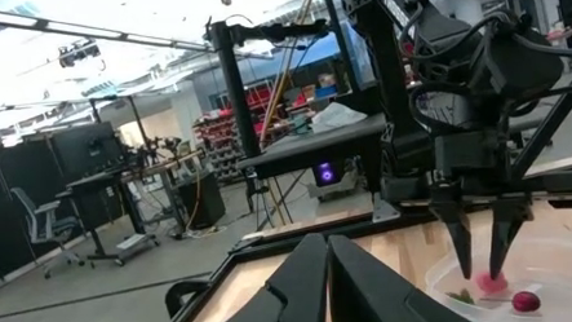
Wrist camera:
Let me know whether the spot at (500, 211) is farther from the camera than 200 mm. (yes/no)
yes
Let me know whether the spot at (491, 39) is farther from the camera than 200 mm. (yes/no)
yes
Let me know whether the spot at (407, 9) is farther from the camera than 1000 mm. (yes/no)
no
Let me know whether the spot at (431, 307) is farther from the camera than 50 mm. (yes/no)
yes
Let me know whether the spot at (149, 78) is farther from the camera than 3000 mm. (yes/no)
yes
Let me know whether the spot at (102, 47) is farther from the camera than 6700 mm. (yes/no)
no
